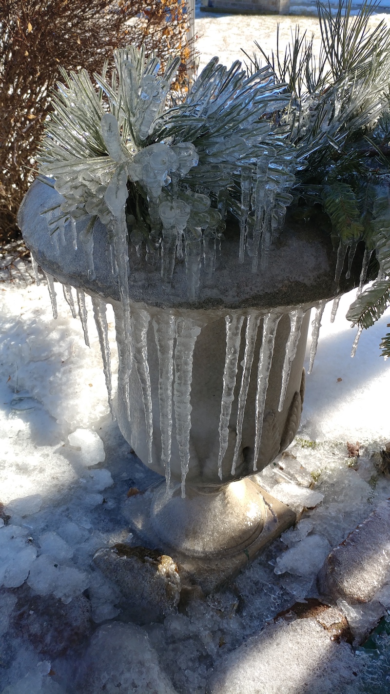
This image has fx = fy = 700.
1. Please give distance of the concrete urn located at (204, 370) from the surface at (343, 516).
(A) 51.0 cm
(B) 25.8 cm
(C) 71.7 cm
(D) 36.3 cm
(A)
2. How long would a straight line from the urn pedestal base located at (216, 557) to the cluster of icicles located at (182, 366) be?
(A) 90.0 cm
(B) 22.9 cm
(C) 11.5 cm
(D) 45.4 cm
(D)
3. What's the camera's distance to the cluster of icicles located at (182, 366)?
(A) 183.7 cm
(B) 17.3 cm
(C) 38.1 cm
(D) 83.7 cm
(D)
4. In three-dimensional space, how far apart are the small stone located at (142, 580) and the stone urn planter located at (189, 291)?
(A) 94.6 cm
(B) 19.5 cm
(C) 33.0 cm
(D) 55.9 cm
(D)
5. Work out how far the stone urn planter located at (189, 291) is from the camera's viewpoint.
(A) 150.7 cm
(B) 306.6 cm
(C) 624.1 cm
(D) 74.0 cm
(D)
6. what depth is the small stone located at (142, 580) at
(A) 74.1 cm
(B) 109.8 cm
(B)
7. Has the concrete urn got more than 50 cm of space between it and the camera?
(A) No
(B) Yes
(B)
